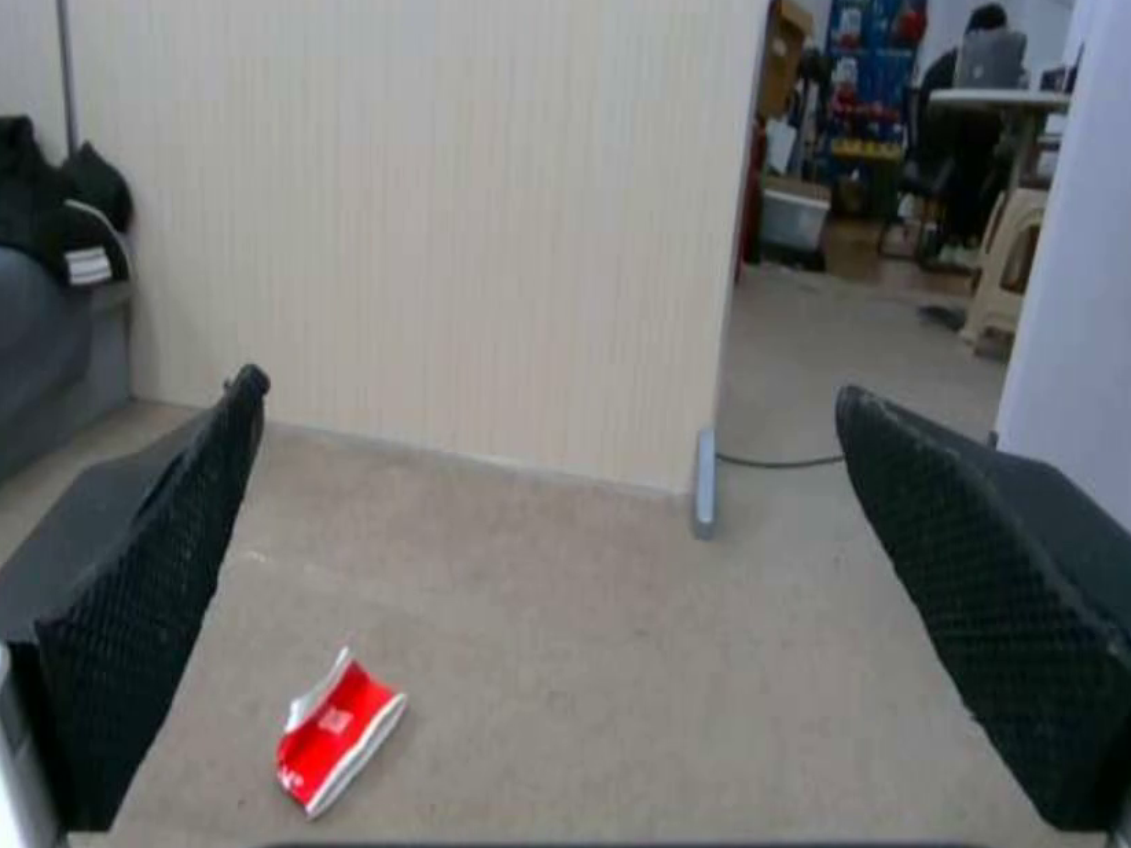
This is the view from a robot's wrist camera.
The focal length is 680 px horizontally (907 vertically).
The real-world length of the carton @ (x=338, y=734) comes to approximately six inches.
